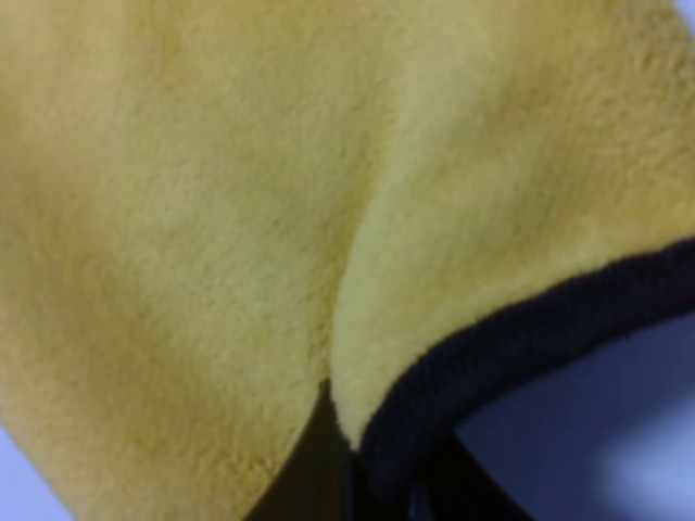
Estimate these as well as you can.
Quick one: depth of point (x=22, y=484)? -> About 14.4 cm.
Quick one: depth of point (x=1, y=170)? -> About 15.0 cm.
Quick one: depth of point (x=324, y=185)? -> About 12.9 cm.
